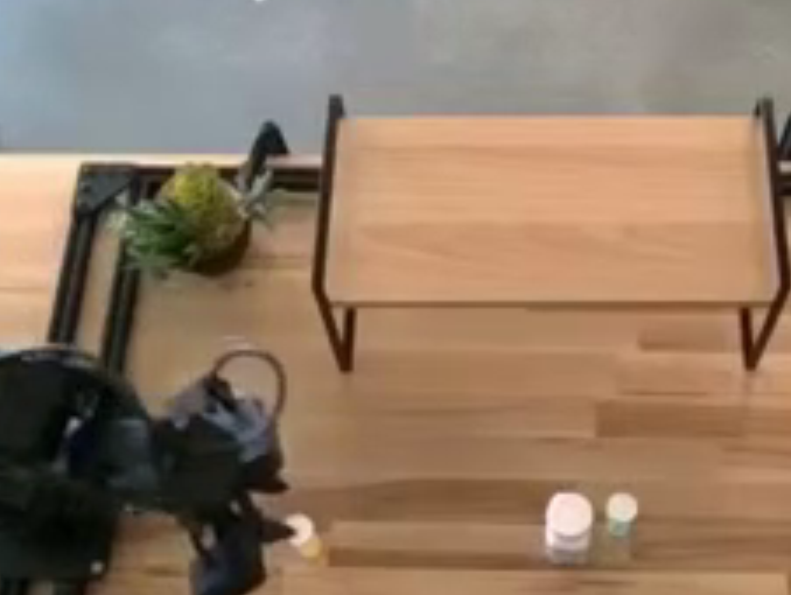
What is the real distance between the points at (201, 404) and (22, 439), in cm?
19.0
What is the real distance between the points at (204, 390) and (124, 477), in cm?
16.0
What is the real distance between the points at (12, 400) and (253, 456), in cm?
17.2
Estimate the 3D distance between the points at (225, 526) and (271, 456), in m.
0.083
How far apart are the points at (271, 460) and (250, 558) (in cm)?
7.4
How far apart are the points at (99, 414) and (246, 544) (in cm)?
15.0
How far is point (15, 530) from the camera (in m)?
0.910
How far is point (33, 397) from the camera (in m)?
0.728
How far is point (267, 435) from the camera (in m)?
0.829
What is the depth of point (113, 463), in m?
0.749
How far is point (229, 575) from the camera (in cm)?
81.9
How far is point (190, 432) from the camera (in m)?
0.738
